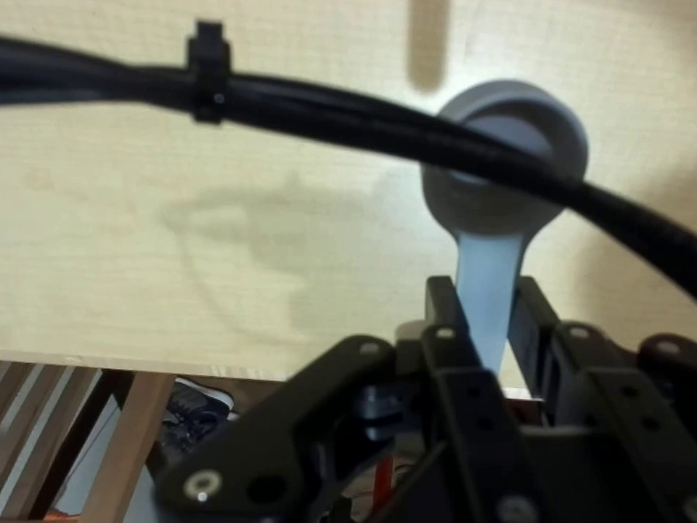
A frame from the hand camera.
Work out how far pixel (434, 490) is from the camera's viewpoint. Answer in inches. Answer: 3.3 in
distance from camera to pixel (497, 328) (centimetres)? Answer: 16.9 cm
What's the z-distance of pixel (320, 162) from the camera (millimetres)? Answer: 320 mm
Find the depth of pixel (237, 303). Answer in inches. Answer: 16.1 in
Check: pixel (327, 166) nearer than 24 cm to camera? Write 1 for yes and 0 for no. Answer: 0
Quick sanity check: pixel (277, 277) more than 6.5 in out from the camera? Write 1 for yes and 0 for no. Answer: 1
